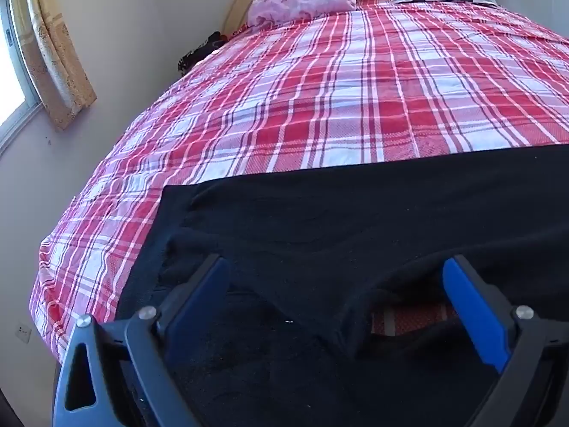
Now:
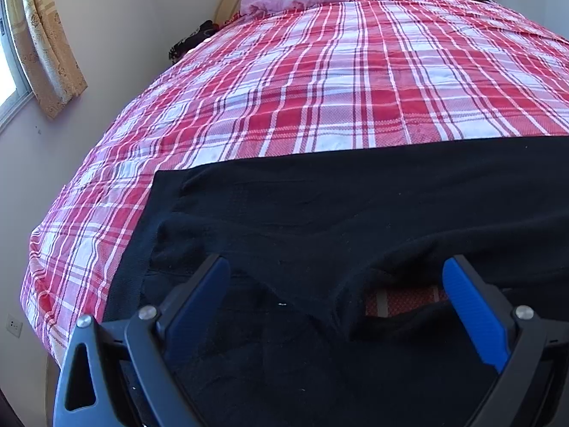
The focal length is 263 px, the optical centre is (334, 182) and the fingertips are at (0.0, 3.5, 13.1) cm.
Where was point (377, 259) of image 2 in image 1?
[383, 277]
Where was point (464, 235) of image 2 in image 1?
[472, 251]
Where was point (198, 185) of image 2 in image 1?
[205, 200]
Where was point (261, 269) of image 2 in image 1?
[268, 286]
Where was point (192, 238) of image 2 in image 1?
[200, 254]
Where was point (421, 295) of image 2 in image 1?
[428, 313]
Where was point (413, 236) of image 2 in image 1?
[421, 252]
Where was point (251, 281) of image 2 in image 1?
[258, 298]
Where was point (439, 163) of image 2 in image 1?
[448, 176]
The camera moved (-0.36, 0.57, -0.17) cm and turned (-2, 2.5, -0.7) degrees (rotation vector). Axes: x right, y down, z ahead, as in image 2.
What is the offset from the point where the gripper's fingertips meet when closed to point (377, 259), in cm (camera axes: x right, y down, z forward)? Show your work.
Match in image 1: (383, 277)
Lens distortion: small
Corrected for the turn = (383, 277) rotated by (2, -2.5, 0.7) degrees = (370, 267)
Shift in y = 267 − 259 = 8 px, too small to triangulate
Estimated depth ≈ 14.6 cm
Right of the camera ≈ 2.5 cm
Down from the camera ≈ 4.4 cm
Offset = (right, down, depth) − fingertips = (2.5, 4.4, 14.6) − (0.0, 3.5, 13.1) = (2.5, 0.9, 1.5) cm
Between the fingers? maybe
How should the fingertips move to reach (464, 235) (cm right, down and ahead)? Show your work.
Match in image 1: (472, 251)
Lens distortion: too large to triangulate
Estimated depth ≈ 14.8 cm
Right of the camera ≈ 8.2 cm
Down from the camera ≈ 3.3 cm
Offset = (right, down, depth) − fingertips = (8.2, 3.3, 14.8) − (0.0, 3.5, 13.1) = (8.2, -0.2, 1.7) cm
Between the fingers? no
